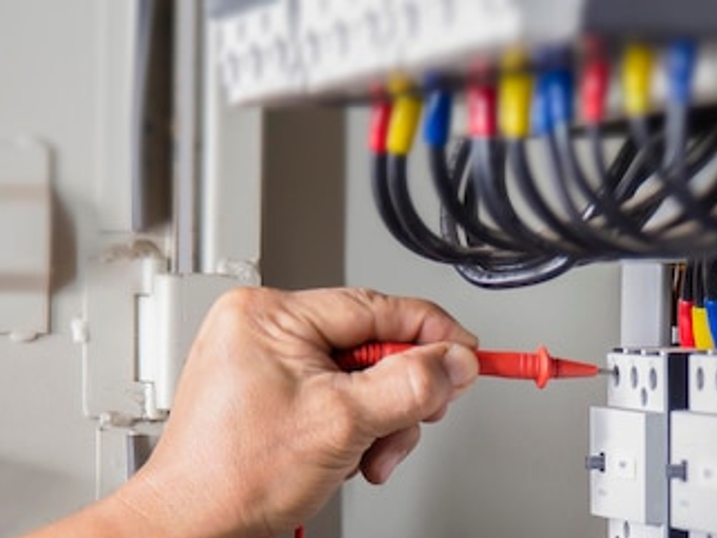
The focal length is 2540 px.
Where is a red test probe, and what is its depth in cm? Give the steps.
Position in the image: (485, 362)
Edges: (336, 353), (601, 371)
Span in the image = sqrt((601 - 336)^2 + (371 - 353)^2) = 266 px
Real span: about 10.5 cm
Distance = focal length * real span / span in the image = 2540 * 10.5 / 266 = 100.3 cm
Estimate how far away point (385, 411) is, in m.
0.97
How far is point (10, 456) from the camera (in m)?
1.32
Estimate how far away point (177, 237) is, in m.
1.34
